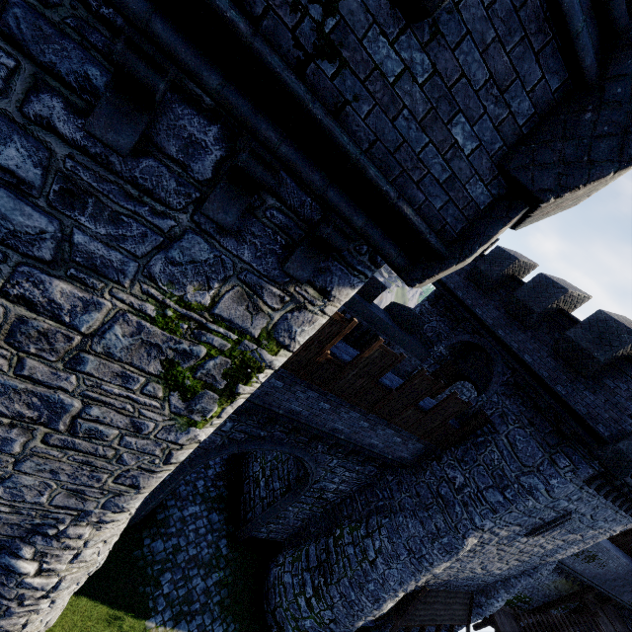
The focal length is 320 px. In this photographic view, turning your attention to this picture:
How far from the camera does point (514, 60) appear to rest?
2461 mm

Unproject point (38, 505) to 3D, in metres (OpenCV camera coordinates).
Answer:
(-4.75, 3.23, 5.39)

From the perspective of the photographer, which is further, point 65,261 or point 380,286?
point 380,286

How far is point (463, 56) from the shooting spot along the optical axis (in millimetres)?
2385

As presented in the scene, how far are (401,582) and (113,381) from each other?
12.8m

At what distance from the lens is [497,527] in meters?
10.7

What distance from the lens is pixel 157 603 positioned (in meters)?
11.1

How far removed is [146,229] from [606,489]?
47.5ft

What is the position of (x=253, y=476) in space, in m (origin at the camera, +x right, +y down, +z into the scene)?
(-3.24, 8.29, 16.33)

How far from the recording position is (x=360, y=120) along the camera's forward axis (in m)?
2.51

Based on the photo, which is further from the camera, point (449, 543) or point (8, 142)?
point (449, 543)

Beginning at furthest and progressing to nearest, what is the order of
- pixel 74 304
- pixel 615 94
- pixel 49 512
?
pixel 49 512 → pixel 74 304 → pixel 615 94

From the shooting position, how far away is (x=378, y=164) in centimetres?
272

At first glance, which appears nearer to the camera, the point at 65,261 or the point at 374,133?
the point at 374,133

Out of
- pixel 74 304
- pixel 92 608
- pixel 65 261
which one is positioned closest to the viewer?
pixel 65 261

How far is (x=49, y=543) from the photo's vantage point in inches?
234

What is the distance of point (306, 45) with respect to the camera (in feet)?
7.16

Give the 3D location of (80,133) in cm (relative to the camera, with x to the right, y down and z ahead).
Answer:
(-195, -151, 262)

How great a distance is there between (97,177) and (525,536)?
54.4ft

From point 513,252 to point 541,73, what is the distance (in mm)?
13135

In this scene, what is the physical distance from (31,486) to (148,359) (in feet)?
11.2

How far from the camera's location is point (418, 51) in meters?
2.32

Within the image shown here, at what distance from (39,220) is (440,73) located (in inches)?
145
